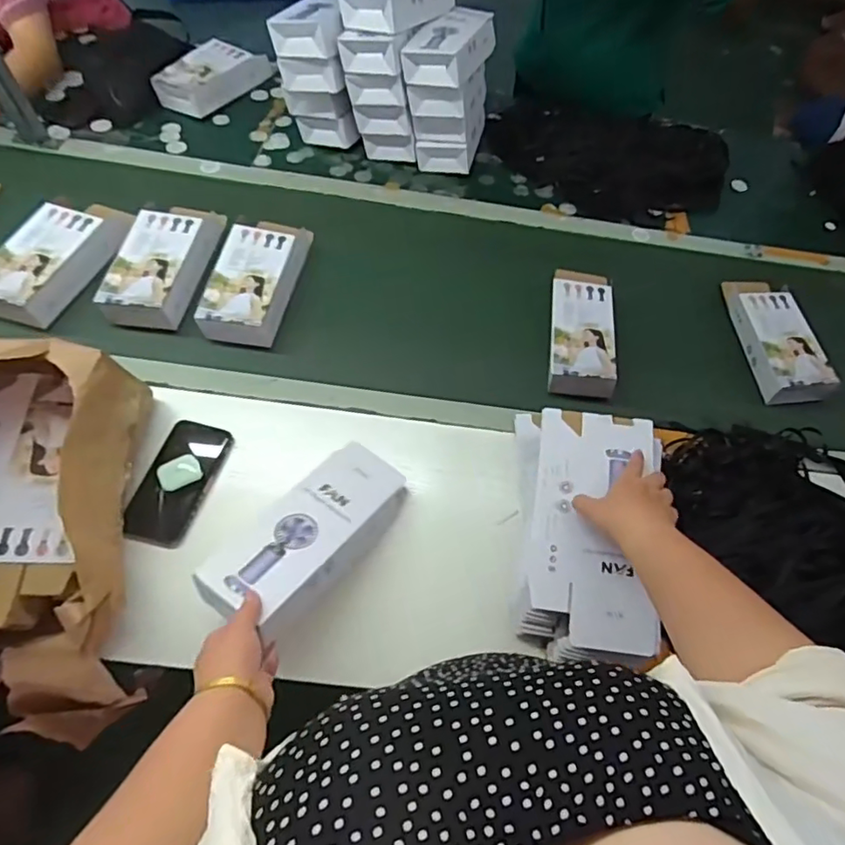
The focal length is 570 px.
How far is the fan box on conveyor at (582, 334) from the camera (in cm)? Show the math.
Edges: (588, 274), (582, 398)
True span ≈ 19.6 cm
Span in pixels = √((588 − 582)² + (398 − 274)²) = 124 px
Distance from the camera = focal length × true span / span in pixels = 570 × 19.6 / 124 = 90.1 cm
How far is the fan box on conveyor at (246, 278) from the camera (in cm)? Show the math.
Edges: (274, 223), (227, 343)
True span ≈ 20.2 cm
Span in pixels = √((274 − 227)² + (343 − 223)²) = 129 px
Distance from the camera = focal length × true span / span in pixels = 570 × 20.2 / 129 = 89.3 cm
